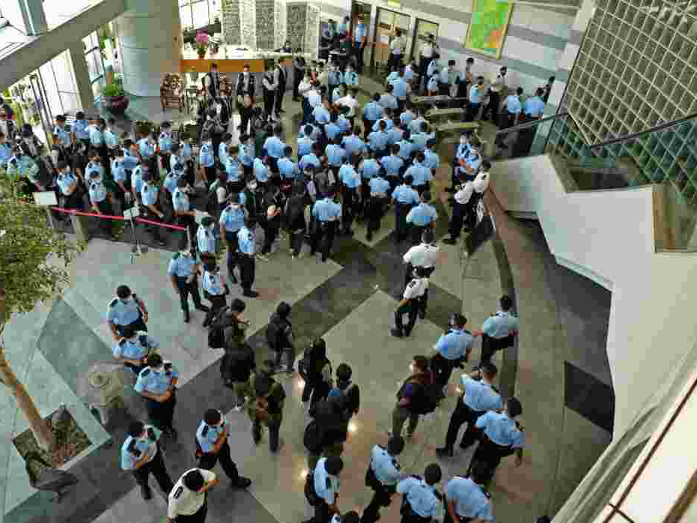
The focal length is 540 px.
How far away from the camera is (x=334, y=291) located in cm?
822

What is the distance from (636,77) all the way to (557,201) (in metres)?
2.08

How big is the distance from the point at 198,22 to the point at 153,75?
478 centimetres

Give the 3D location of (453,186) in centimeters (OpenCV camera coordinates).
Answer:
(202, -144, 1038)

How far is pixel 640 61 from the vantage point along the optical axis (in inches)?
308

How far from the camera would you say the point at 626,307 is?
6.14 metres

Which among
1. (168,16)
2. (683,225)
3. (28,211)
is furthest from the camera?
(168,16)

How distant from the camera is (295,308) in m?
7.87

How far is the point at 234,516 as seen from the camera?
5.31 m

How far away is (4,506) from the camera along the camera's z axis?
5173 millimetres

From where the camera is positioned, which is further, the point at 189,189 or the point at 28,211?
the point at 189,189

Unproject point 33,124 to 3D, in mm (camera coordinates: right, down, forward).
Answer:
(-7054, -3056, 11895)

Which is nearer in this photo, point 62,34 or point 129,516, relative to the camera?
point 129,516

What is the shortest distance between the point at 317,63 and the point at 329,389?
11628mm

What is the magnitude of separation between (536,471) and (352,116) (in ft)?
27.0

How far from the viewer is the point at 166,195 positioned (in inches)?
382

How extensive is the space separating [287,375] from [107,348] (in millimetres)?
2414

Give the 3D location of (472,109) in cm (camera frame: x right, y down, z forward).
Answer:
(302, -371, 1320)

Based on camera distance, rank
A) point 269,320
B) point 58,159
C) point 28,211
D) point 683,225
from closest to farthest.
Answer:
point 28,211, point 683,225, point 269,320, point 58,159

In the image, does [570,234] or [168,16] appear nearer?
[570,234]

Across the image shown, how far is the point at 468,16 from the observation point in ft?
45.6

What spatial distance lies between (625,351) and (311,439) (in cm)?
341

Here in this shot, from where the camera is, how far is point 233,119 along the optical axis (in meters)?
13.3
